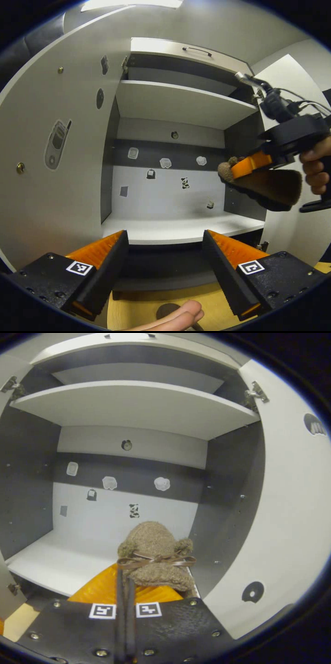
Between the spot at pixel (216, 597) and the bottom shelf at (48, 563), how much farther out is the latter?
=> 5.5 cm
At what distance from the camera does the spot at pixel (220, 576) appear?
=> 22.1 cm
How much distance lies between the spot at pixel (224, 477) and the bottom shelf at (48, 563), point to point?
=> 49.9 cm
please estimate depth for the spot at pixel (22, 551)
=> 23.2 cm
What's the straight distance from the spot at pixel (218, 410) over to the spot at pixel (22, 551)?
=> 61.4 cm
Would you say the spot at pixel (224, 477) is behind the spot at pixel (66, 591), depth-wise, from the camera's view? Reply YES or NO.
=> YES
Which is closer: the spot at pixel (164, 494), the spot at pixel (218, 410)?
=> the spot at pixel (218, 410)
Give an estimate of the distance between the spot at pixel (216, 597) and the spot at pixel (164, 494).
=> 34.4 cm
